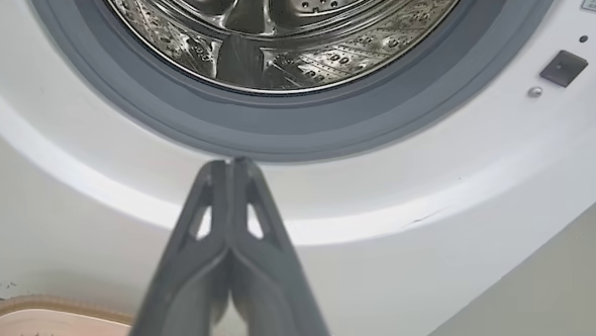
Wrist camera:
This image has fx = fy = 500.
I'm trying to figure out how much farther back pixel (425, 178) is than pixel (84, 98). Any idea? Report lengths in cm. Digits only.
Answer:
6.0
distance camera pixel (381, 286)
Report lengths in cm. Digits only.
Answer:
48.9
Could you check which is nearer to the camera, pixel (115, 273) or pixel (62, 126)?
Answer:
pixel (62, 126)
Find the depth of pixel (4, 222). Report lengths in cm. Digits only.
Answer:
42.6
What is the depth value of pixel (483, 329)? Report lengths in cm. Digits only.
Answer:
86.3
